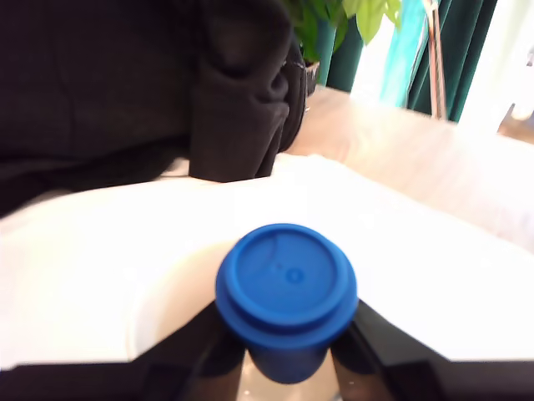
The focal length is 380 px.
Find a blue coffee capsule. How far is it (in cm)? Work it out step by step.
Location: (286, 294)
Endpoints: (225, 257), (337, 336)
Span in pixels = √((337 − 225)² + (336 − 257)²) = 137 px
Actual span ≈ 3.0 cm
Distance from the camera = focal length × actual span / span in pixels = 380 × 3.0 / 137 = 8.3 cm
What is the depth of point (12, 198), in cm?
25.8
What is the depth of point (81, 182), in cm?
28.0
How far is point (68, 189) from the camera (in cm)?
28.0
